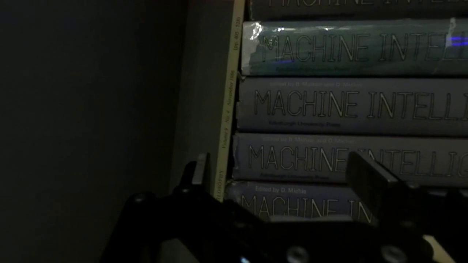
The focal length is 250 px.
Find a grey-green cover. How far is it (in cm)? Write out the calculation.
Position in the image: (405, 46)
Edges: (354, 20), (354, 75)
Span in pixels = 75 - 20 = 55 px
Real span ≈ 4.0 cm
Depth = focal length * real span / span in pixels = 250 * 4.0 / 55 = 18.2 cm
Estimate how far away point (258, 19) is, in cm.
19.6
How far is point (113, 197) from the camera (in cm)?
22.2
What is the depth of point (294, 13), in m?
0.19
